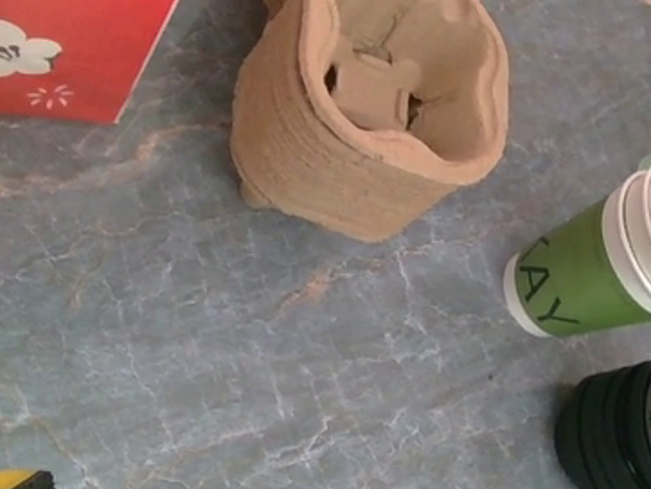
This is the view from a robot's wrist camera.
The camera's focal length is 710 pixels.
So is the spot at pixel <9, 281> further from the camera than 100 mm, would you say? Yes
what is distance between the spot at pixel <22, 178> and the spot at pixel <542, 391> Approximately 326 mm
What's the depth to the spot at pixel <65, 162>? Approximately 343 mm
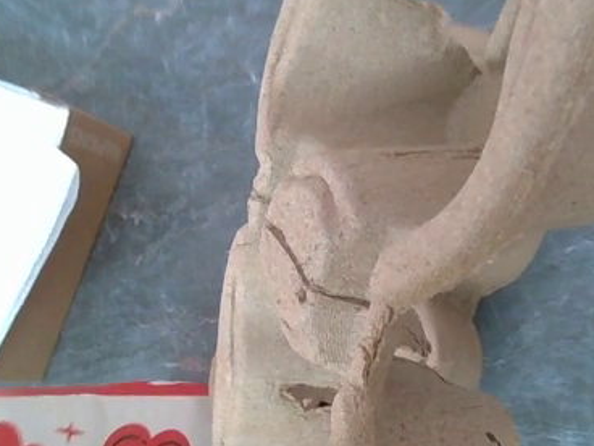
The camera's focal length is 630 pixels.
So is the spot at pixel <451, 214> further from the camera than 40 mm, would you say? Yes
what is distance between the spot at pixel <417, 425> and the spot at pixel <410, 223> Approximately 37 mm
What's the depth to the spot at pixel <417, 425>? Approximately 104 mm
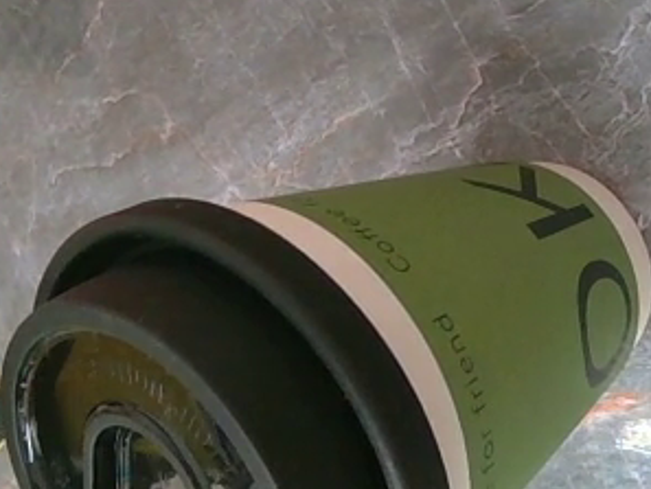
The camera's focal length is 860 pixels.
So is the spot at pixel <332, 211> further from the camera than 200 mm, would you say? No
what is distance between the spot at pixel <443, 417> and the spot at pixel <332, 211> Approximately 39 mm
What's the depth to the spot at pixel <233, 273>? Approximately 127 mm
